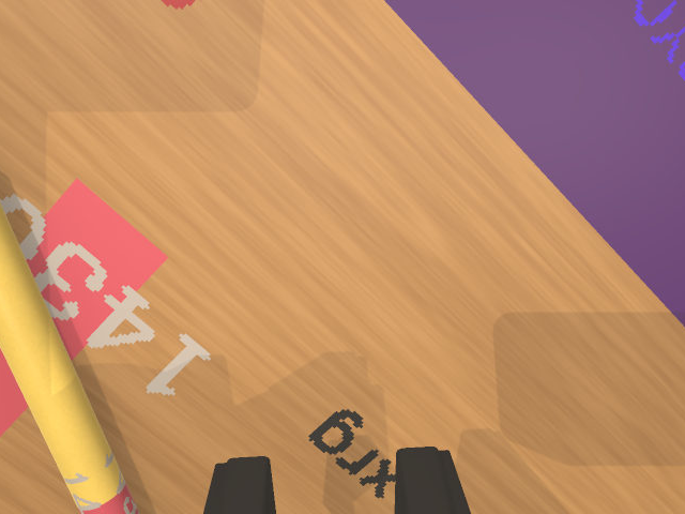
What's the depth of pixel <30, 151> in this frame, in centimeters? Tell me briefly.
Relative to the camera, pixel <30, 151> sits at a depth of 12.2 centimeters.
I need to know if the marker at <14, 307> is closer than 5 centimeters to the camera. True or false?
False.
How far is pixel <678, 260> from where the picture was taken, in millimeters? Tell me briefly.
From the lens, pixel <678, 260> is about 127 millimeters away.
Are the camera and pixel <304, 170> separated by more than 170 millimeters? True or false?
False.
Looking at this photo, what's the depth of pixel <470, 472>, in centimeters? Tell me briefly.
From the lens, pixel <470, 472> is about 14.4 centimeters away.
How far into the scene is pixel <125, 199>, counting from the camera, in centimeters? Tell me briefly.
The distance from the camera to pixel <125, 199> is 12.5 centimeters.
